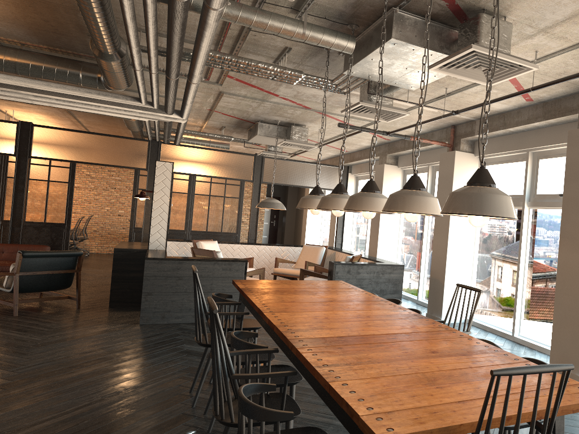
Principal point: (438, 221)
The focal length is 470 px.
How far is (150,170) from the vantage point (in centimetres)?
931

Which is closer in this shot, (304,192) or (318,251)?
(318,251)

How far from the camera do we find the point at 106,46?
399cm

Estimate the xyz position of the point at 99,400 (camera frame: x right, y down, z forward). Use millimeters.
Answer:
(-2525, 1332, 3505)

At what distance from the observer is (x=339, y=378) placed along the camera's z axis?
209cm

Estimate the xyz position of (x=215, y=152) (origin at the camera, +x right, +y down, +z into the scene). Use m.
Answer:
(-4.70, -1.46, 9.90)

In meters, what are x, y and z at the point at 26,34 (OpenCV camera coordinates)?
(-4.20, -1.90, 4.78)

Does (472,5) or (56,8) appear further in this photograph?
(56,8)

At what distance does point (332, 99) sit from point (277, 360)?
3.50 metres

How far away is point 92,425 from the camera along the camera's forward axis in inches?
123

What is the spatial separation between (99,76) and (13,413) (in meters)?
3.72

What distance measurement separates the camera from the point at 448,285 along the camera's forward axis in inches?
286

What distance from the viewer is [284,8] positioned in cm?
368

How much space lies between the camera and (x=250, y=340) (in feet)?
12.4

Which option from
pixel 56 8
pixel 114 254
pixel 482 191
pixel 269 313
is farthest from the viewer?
pixel 114 254

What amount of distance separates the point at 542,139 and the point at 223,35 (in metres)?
3.85

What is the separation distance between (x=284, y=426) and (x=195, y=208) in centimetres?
877

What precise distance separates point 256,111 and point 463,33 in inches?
200

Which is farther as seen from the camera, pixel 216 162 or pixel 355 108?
pixel 216 162

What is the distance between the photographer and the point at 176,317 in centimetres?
593

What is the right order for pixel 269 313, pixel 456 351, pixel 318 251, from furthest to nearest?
pixel 318 251 > pixel 269 313 > pixel 456 351

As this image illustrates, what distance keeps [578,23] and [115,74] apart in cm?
446

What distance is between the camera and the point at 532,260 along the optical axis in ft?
20.9
